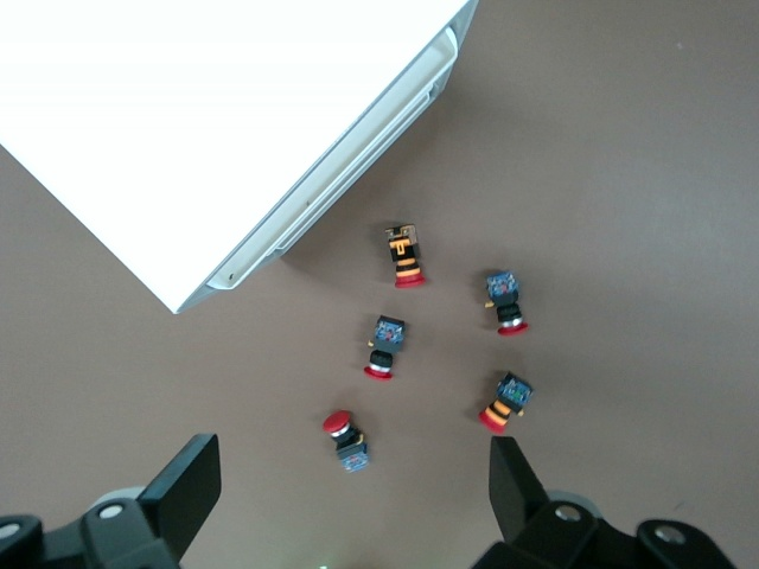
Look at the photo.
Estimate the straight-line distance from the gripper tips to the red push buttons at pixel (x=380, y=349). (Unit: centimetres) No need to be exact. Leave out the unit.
42
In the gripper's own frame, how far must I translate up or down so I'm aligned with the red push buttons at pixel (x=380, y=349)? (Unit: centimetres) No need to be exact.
down 5
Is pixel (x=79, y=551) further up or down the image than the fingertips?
down
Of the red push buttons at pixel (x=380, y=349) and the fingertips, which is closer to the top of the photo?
the red push buttons at pixel (x=380, y=349)
